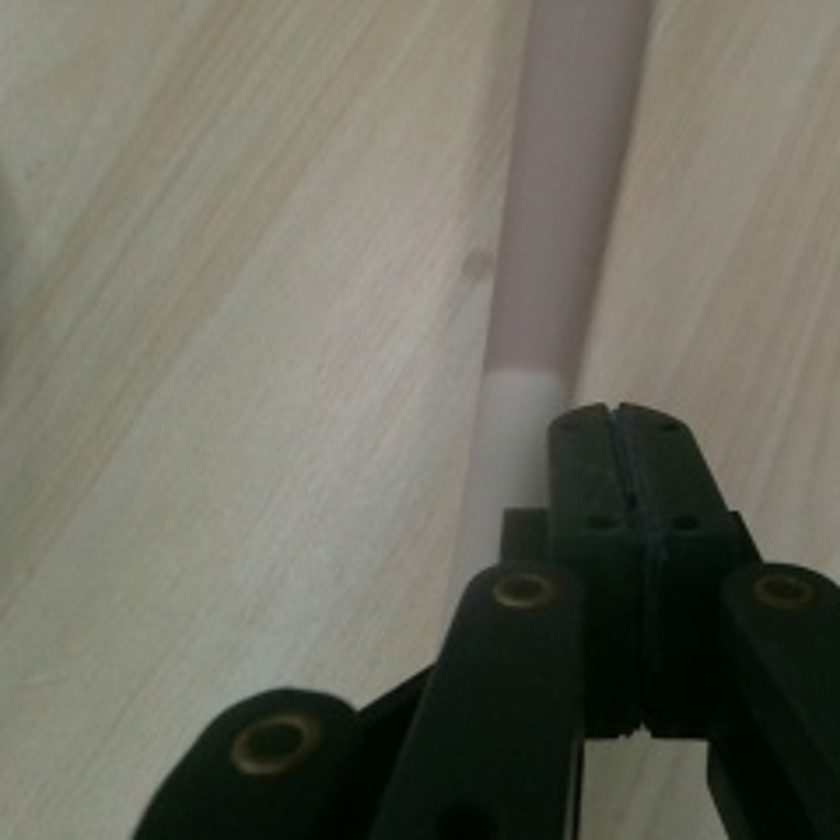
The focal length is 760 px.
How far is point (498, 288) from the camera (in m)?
0.140
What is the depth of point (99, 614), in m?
0.119
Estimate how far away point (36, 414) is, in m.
0.126
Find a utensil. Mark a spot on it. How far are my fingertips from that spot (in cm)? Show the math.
Where the fingertips would meet: pixel (608, 463), depth ≈ 11.2 cm
Utensil: pixel (558, 211), depth ≈ 14.6 cm
Forward = object depth - fingertip depth = 14.6 - 11.2 = 3.4 cm
Right of the fingertips ≈ -0.6 cm
Down from the fingertips ≈ -4.6 cm
Distance = √(forward² + right² + down²) = √(3.4² + (-0.6)² + (-4.6)²) = 5.8 cm
